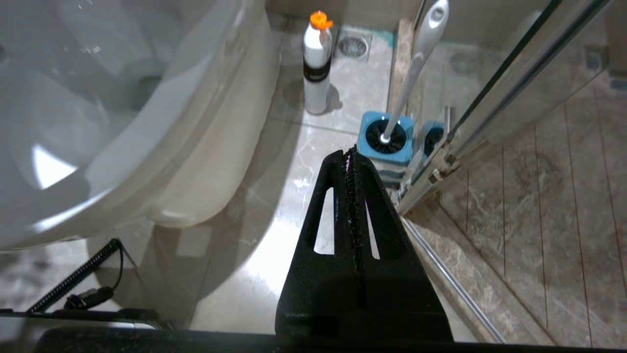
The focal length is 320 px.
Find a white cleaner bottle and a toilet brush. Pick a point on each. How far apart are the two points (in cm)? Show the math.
White cleaner bottle: pixel (316, 39), depth ~ 58.8 cm
Toilet brush: pixel (386, 130), depth ~ 56.8 cm
Offset across the image ~ 21.1 cm
Depth offset = 58.8 - 56.8 = 2.0 cm
Straight-line distance = sqrt(offset across the image**2 + depth offset**2) = sqrt(21.1**2 + 2.0**2) = 21.2 cm
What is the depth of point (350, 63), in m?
0.843
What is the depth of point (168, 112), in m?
0.343
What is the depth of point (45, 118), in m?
0.474
